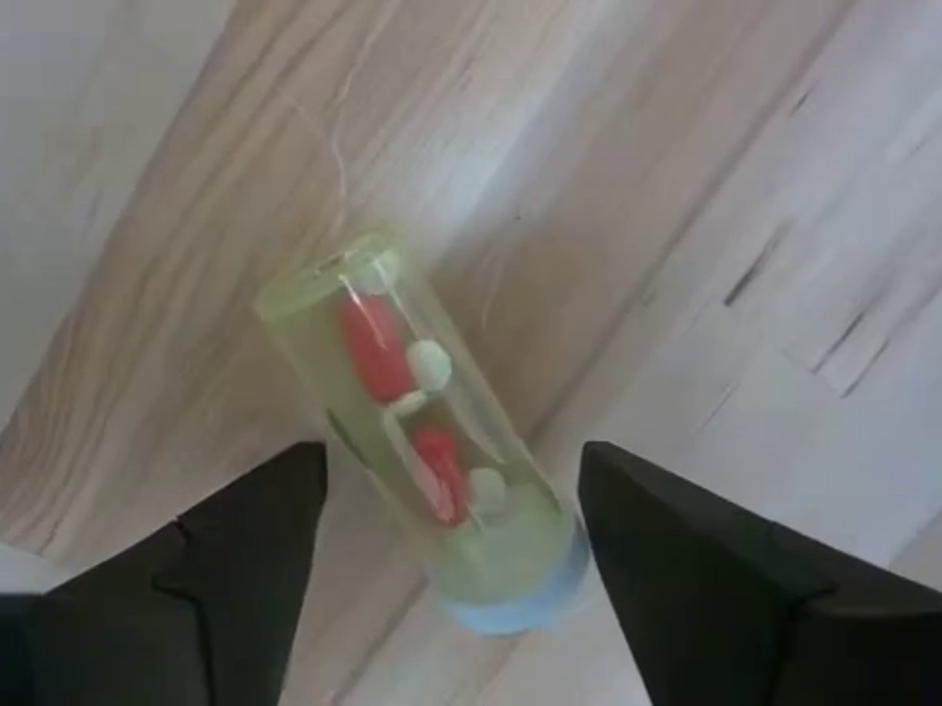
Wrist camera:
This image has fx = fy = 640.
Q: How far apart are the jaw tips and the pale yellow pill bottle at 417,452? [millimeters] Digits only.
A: 15
